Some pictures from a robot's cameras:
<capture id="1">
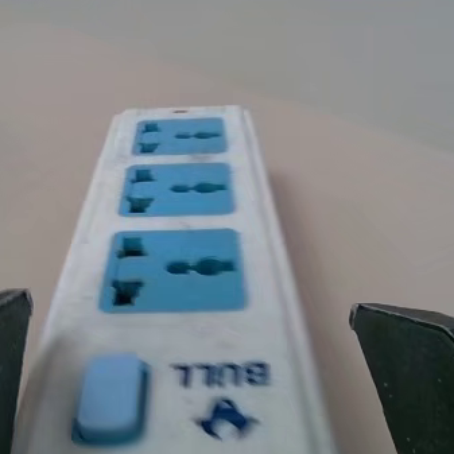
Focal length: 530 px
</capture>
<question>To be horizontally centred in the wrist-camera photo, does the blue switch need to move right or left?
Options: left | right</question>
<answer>right</answer>
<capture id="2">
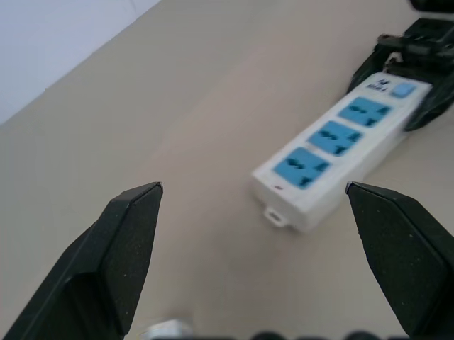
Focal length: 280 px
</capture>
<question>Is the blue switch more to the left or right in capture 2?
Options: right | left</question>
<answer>right</answer>
